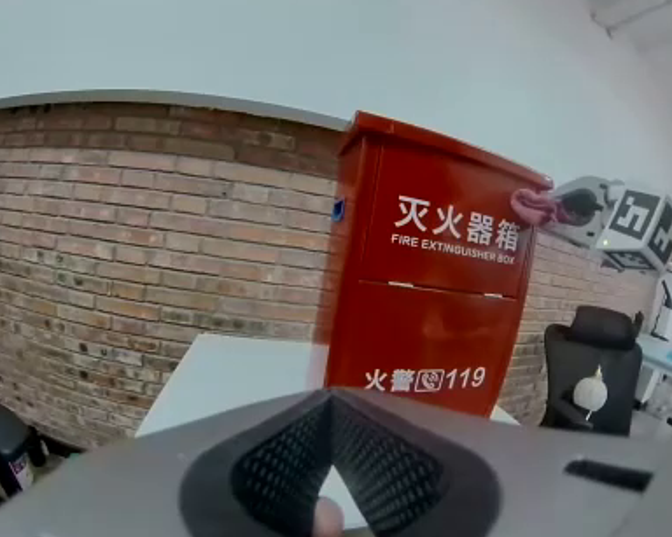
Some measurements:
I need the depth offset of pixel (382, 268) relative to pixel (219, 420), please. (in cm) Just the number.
27.2
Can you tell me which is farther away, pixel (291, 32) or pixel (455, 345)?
pixel (291, 32)
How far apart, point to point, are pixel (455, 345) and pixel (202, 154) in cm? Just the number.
82.7
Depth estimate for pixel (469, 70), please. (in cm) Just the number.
72.3
